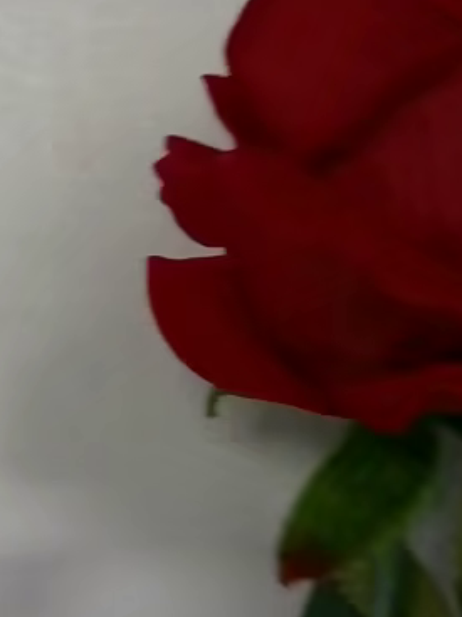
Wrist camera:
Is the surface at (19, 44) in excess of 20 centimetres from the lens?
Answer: No
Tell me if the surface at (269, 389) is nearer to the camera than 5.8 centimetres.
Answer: No
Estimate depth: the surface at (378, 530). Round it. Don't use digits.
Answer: Thirteen centimetres
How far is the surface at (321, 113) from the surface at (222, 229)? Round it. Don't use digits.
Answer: Three centimetres
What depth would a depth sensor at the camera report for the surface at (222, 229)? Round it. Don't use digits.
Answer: Thirteen centimetres
